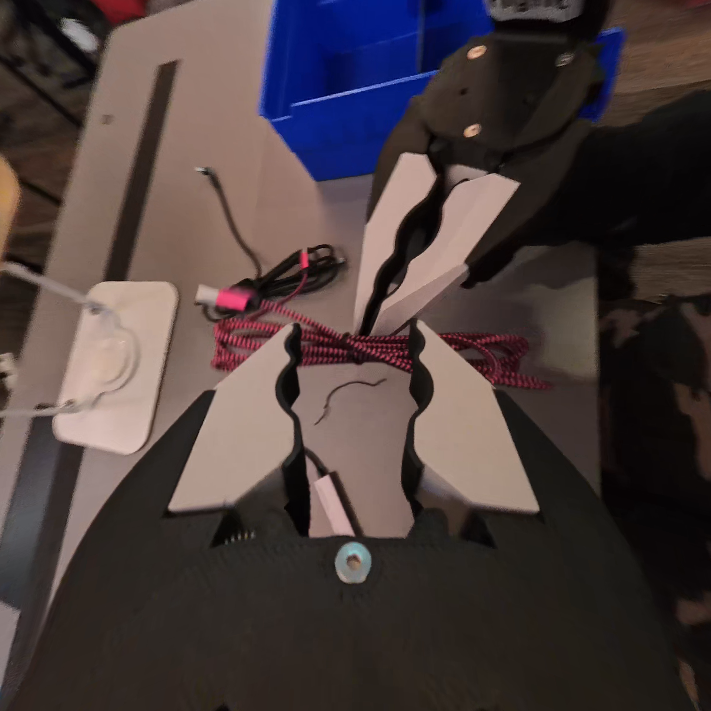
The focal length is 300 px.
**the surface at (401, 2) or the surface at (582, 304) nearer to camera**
surface at (582, 304)

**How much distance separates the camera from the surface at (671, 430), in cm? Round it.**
29

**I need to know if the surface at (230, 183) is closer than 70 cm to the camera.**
yes

